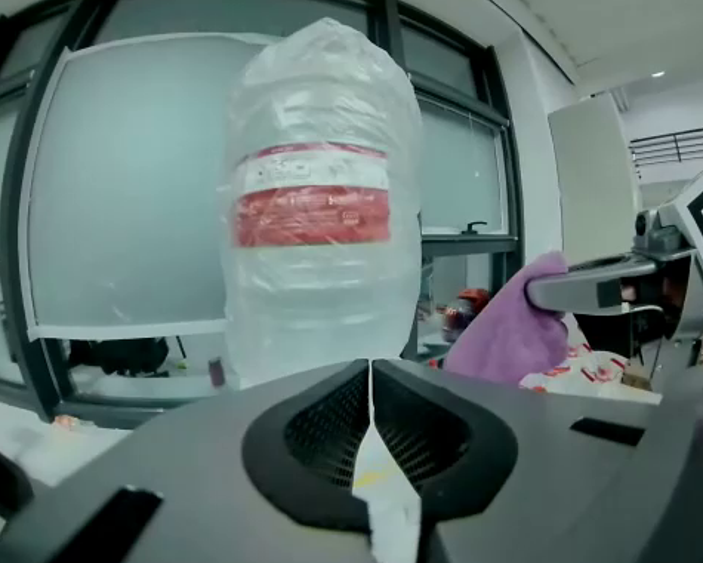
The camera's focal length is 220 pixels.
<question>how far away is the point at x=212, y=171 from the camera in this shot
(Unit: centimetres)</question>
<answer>66.4 cm</answer>
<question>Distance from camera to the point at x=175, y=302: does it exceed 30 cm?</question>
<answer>yes</answer>
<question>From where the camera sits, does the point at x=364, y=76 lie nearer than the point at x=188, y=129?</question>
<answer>yes</answer>
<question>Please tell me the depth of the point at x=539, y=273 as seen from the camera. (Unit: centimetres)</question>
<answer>15.2 cm</answer>
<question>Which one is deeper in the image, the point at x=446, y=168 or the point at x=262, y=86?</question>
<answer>the point at x=446, y=168</answer>
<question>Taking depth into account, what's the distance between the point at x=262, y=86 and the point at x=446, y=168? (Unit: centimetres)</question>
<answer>110.6 cm</answer>
